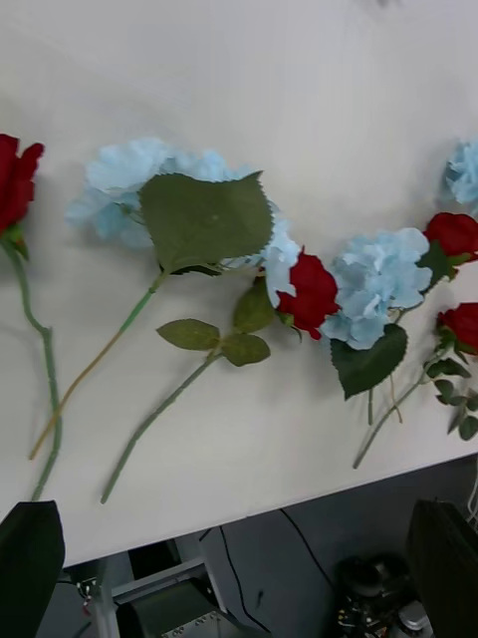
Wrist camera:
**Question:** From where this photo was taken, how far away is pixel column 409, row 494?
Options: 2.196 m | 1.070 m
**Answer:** 2.196 m

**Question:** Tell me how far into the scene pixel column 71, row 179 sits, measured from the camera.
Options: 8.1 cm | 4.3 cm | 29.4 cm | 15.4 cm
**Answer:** 29.4 cm

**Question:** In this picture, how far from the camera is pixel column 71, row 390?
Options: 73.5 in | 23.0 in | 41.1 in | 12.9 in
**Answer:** 12.9 in

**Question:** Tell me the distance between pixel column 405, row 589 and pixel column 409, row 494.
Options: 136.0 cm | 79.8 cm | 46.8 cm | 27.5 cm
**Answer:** 46.8 cm

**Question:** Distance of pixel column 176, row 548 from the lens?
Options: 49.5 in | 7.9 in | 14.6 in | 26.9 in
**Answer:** 26.9 in

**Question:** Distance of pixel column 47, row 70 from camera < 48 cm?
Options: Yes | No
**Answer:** Yes

